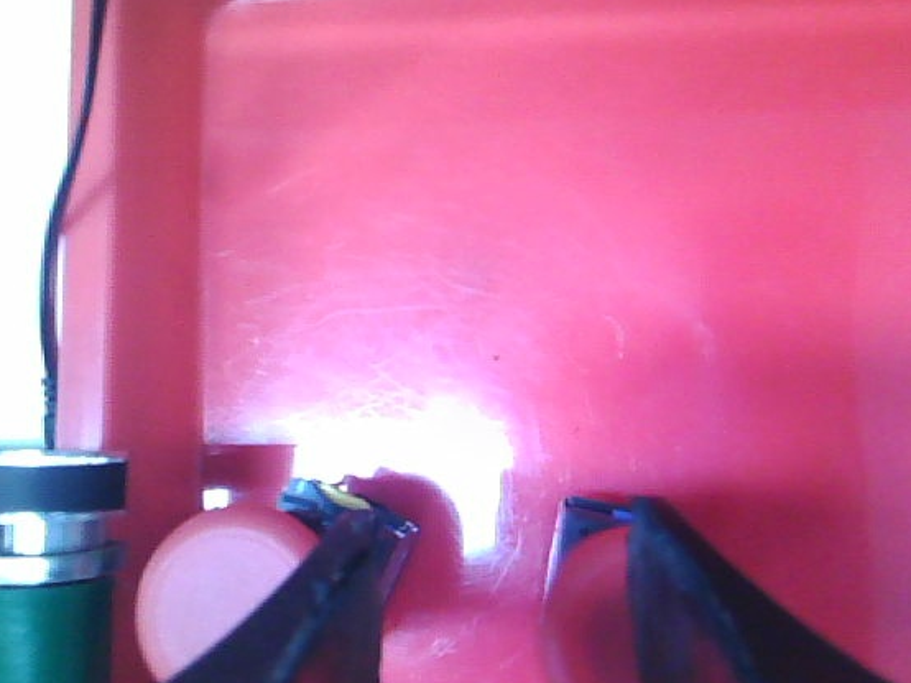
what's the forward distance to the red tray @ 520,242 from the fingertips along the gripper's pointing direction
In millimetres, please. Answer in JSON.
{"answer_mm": 126}
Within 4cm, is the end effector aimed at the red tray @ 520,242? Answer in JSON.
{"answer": true}
